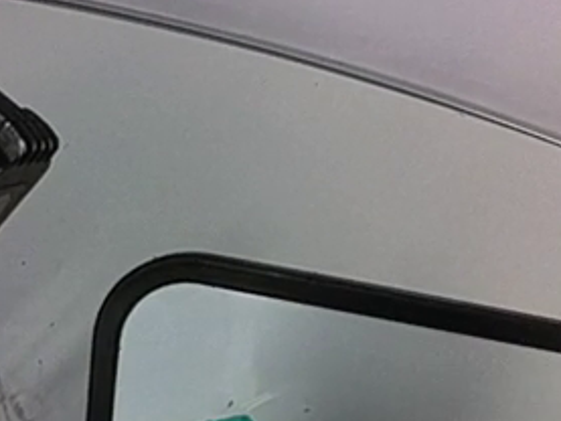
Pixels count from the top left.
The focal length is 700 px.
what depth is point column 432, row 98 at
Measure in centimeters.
56.7 cm

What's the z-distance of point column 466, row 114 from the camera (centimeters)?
52.6 cm

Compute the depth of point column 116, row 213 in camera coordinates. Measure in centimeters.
43.0 cm

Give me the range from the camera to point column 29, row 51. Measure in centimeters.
58.3 cm

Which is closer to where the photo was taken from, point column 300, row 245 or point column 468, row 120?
Point column 300, row 245

